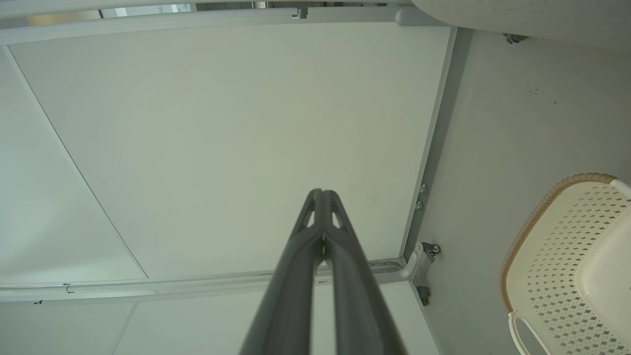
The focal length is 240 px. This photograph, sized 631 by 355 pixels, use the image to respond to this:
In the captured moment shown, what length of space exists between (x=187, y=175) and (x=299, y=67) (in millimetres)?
514

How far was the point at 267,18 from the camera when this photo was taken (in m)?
0.605

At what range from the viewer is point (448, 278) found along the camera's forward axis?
868 millimetres

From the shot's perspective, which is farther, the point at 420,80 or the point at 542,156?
the point at 420,80

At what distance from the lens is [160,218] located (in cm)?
90.8

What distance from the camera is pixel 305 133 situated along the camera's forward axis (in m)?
0.773

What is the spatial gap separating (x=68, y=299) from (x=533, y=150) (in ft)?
5.824

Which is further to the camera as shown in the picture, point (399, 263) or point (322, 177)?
point (399, 263)

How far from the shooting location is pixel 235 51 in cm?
63.8

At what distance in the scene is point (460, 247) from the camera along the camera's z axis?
2.595 feet

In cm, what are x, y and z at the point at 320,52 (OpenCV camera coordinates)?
(1.6, -33.6, 65.3)

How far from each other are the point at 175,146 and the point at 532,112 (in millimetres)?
944

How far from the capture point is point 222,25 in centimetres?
60.7

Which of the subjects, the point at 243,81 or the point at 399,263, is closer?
the point at 243,81

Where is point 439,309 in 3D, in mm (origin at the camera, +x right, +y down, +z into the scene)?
(491, 526, 937)

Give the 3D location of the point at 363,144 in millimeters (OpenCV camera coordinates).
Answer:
(163, -106, 807)

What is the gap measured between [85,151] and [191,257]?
1.809 ft

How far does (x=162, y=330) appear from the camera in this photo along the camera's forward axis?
0.919 m

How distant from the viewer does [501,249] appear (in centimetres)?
61.7

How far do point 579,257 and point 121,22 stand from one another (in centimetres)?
109.4

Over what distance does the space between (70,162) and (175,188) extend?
333mm

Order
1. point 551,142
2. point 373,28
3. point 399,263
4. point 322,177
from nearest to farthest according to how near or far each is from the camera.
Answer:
point 551,142 < point 373,28 < point 322,177 < point 399,263

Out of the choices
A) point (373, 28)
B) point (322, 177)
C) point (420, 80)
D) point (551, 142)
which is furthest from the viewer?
point (322, 177)
